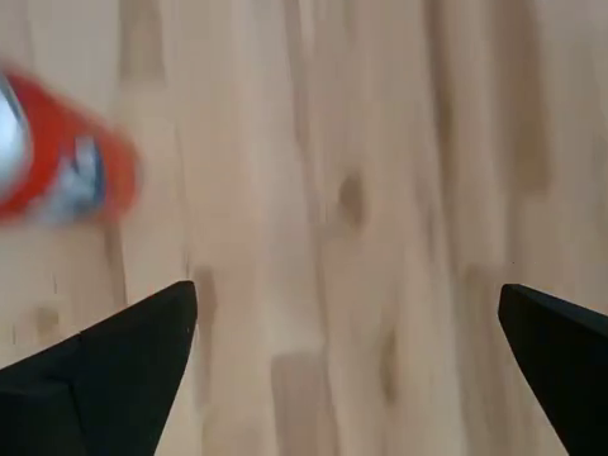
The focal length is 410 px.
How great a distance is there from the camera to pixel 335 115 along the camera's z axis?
285mm

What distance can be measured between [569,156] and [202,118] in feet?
0.88

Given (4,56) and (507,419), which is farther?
(507,419)

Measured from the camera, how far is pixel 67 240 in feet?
0.90

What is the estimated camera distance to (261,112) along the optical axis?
0.28 m

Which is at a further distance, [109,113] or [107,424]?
[109,113]

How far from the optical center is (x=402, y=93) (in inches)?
11.35

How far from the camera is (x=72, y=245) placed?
0.27m

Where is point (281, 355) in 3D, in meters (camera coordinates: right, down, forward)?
(-0.015, 0.087, 0.281)

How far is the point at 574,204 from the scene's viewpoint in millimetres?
296

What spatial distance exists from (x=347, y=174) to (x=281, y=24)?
0.11 m

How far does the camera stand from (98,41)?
275mm

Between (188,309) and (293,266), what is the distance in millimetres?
183

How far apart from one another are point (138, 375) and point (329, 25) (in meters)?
0.27

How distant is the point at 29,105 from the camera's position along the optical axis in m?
0.16

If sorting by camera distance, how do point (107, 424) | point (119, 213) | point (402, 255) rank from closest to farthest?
1. point (107, 424)
2. point (119, 213)
3. point (402, 255)

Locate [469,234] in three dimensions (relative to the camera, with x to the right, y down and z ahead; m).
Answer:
(0.119, 0.005, 0.291)

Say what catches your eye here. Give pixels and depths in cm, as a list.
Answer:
- red can (20, 145): 15.7 cm
